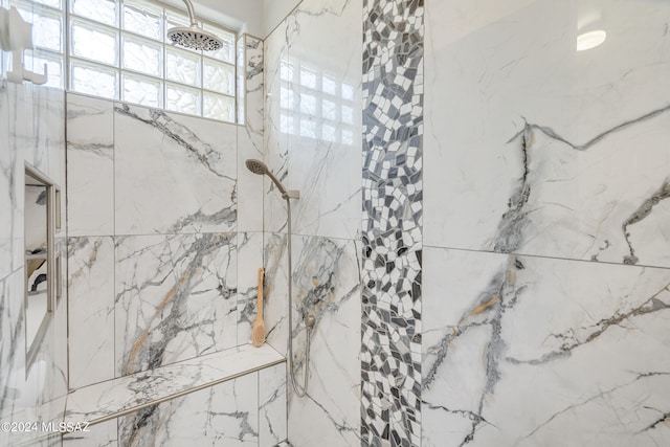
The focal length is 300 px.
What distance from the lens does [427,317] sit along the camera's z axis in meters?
0.96

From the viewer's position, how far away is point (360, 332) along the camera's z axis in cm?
121

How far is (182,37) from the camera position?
51.1 inches

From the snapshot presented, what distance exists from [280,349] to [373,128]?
136 centimetres

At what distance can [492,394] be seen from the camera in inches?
31.3

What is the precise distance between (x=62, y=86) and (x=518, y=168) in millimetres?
1828

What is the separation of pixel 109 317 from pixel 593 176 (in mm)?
1955

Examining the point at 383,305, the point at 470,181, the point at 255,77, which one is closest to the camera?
the point at 470,181

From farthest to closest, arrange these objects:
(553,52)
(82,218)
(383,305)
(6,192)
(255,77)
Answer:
(255,77)
(82,218)
(383,305)
(553,52)
(6,192)

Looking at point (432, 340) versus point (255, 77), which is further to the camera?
point (255, 77)

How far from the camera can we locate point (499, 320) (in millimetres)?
782

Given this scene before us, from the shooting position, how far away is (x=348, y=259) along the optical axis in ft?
4.22

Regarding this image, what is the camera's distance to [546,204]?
70 centimetres

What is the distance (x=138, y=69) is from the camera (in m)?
1.65

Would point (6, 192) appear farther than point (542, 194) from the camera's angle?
No

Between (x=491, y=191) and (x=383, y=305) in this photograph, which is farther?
(x=383, y=305)

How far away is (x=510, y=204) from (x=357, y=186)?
593mm

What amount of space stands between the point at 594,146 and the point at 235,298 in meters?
1.82

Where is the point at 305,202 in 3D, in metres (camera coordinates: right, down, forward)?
(-0.15, -0.11, 1.56)

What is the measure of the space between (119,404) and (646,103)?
1.97 meters

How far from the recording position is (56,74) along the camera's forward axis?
1188 mm

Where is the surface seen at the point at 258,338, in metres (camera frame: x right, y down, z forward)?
(-0.48, 0.71, 1.87)

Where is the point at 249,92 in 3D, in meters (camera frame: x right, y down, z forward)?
(-0.54, -0.82, 1.90)
